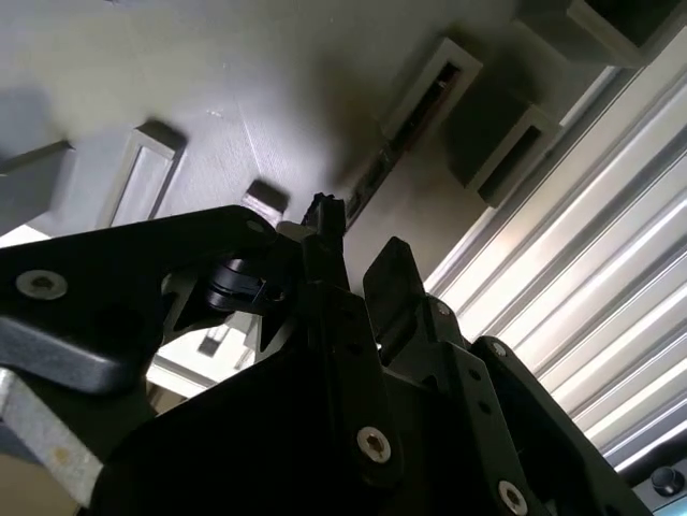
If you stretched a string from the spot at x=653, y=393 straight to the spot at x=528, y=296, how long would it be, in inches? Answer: 4.1 inches
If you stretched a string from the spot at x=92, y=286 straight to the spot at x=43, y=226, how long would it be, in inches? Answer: 5.9 inches
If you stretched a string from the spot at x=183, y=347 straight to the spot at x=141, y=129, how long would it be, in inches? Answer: 4.7 inches
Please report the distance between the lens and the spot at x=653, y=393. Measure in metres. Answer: 0.236 metres
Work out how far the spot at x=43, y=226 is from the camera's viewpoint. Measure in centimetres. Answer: 18.7 centimetres
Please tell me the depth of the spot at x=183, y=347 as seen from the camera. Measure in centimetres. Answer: 22.8 centimetres
